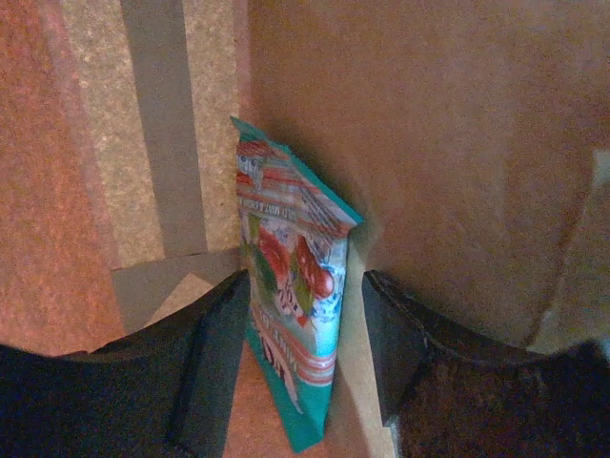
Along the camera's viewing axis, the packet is 7.1 inches out.
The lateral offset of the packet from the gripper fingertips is 0.2 inches left.
